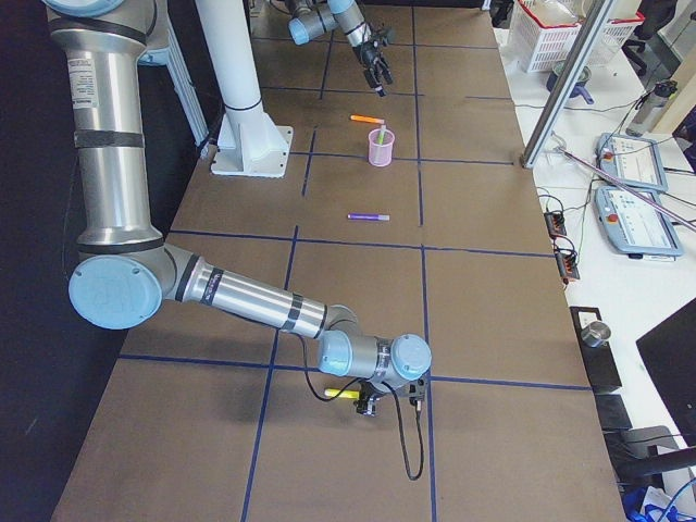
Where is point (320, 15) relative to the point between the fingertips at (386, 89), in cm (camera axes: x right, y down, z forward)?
-21.8, -20.0, -8.2
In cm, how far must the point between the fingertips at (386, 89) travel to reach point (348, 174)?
30.9
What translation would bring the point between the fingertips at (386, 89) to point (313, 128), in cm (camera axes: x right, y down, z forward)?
-26.3, 6.5, 21.3
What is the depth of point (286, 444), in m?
0.922
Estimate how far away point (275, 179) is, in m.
1.403
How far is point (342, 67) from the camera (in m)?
1.819
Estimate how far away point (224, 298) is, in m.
0.760
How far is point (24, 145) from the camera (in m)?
0.773
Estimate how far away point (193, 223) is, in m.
1.293
